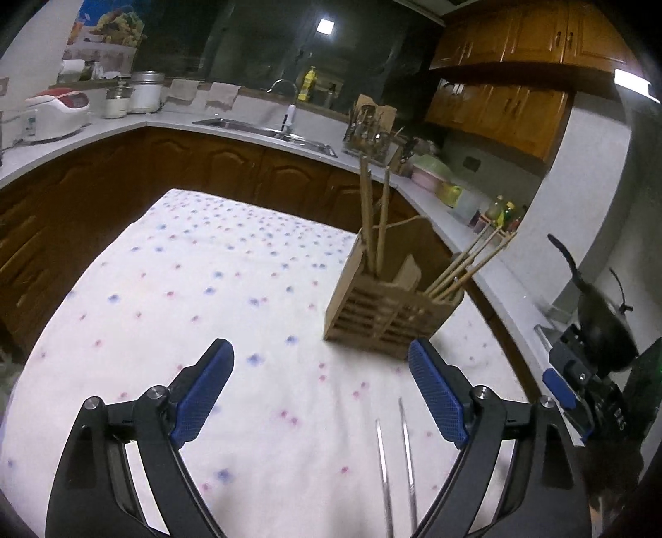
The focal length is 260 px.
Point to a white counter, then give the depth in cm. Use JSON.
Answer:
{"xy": [172, 123], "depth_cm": 100.0}

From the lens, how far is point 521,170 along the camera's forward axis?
98.4 centimetres

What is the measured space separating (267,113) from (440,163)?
1.227m

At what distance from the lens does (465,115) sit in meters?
1.104

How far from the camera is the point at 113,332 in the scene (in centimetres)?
21.7

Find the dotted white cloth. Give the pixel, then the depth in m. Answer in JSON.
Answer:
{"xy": [207, 290], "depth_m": 0.331}

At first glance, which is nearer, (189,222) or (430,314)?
(430,314)

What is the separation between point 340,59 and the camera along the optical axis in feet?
4.557

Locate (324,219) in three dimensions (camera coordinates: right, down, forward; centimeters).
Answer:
(3.1, -28.9, 137.9)

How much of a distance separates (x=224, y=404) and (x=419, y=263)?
294 millimetres

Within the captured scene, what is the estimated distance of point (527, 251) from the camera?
0.728 m

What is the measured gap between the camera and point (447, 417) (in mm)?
69

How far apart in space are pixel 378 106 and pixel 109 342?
5.600 ft

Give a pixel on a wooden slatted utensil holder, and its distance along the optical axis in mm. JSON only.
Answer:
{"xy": [389, 315], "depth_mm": 304}

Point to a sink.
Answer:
(265, 130)

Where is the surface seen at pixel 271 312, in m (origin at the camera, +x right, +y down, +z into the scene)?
(-0.065, 0.055, 0.341)

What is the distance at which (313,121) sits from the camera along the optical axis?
1.516 meters

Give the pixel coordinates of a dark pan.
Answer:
[596, 315]

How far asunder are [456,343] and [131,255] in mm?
579

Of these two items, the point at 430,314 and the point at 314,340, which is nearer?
the point at 430,314

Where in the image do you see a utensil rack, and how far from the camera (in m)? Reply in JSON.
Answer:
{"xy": [368, 133], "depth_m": 1.408}

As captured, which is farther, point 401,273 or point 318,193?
point 318,193

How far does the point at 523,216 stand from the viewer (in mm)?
933
